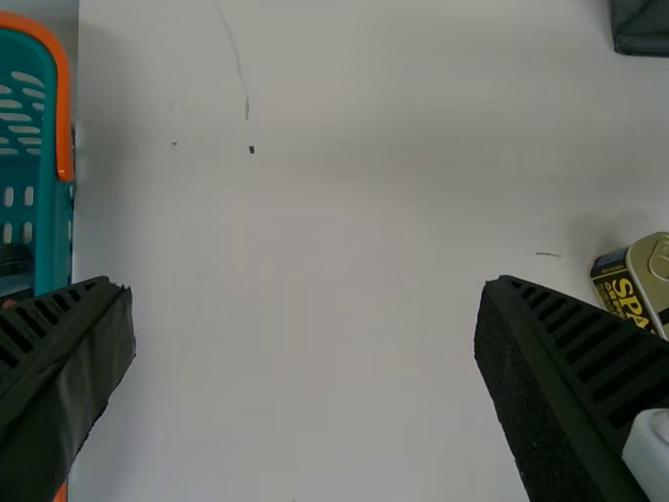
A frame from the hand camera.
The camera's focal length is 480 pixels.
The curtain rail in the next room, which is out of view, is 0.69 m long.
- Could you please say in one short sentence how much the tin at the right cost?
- I'm sorry, but I can't tell the tin's price from the photo.
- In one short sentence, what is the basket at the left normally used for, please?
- It is normally used for holding and carrying things.
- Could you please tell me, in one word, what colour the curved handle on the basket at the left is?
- Orange
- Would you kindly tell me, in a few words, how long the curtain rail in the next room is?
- It's 0.69 m long.
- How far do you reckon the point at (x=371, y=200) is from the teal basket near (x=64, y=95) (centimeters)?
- The distance from the point at (x=371, y=200) to the teal basket near (x=64, y=95) is 22 cm.
